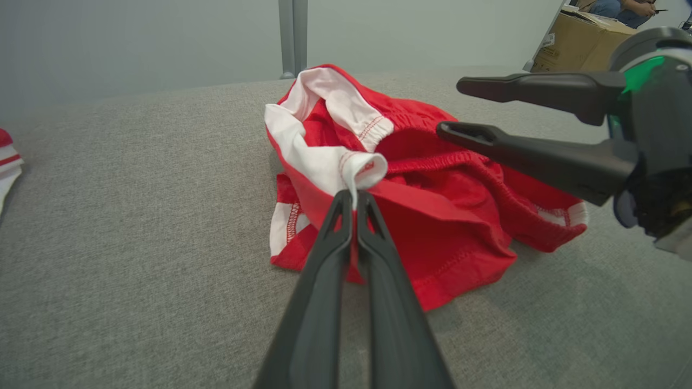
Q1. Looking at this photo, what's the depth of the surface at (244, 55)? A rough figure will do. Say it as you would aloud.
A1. Twenty-four inches.

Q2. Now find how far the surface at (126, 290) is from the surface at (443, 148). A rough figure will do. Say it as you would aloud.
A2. Eight inches.

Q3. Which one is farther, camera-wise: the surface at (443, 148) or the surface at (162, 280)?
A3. The surface at (443, 148).

